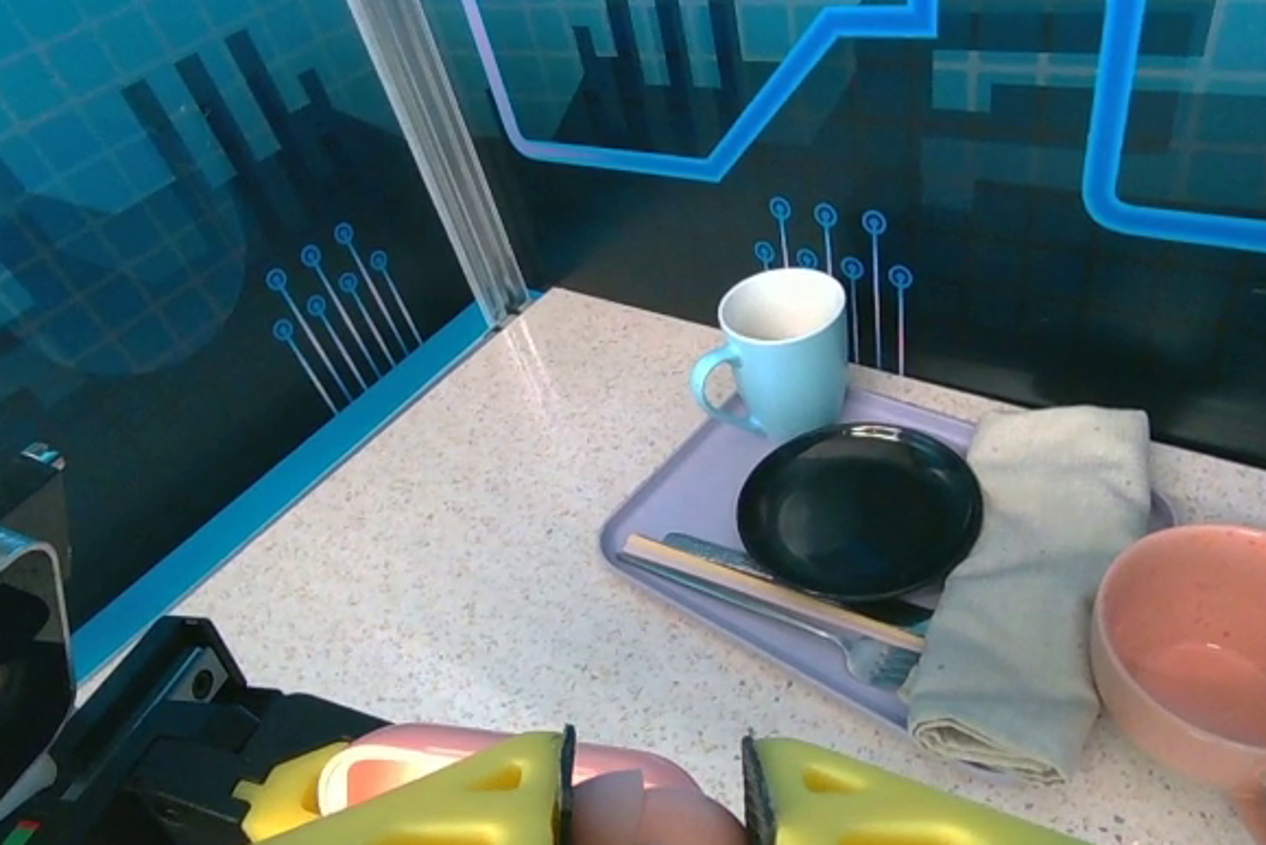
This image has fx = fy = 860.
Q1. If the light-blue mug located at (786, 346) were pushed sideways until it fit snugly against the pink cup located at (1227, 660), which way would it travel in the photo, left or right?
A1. right

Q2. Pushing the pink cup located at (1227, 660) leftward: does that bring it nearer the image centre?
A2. yes

